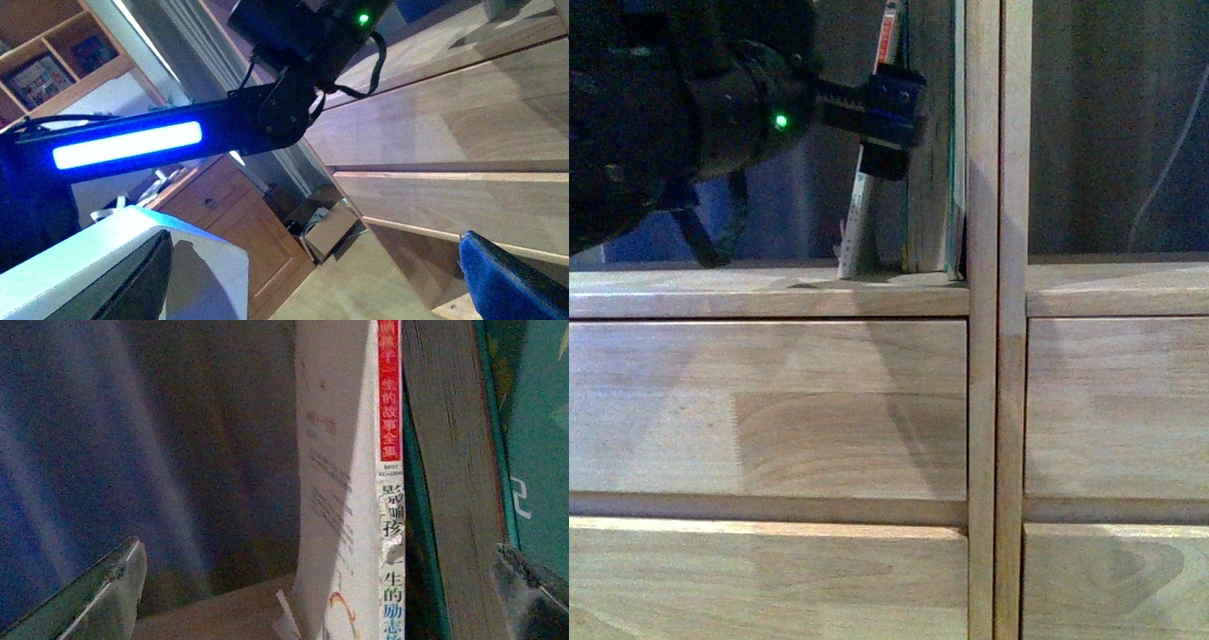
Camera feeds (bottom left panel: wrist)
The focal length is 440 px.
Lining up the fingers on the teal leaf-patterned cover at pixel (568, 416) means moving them 8 centimeters to the right and 2 centimeters up.
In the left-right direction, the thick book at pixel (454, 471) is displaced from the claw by 6 centimeters to the right.
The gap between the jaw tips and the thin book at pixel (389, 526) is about 4 centimeters.
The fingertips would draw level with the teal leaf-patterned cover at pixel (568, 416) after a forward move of 4 centimeters.
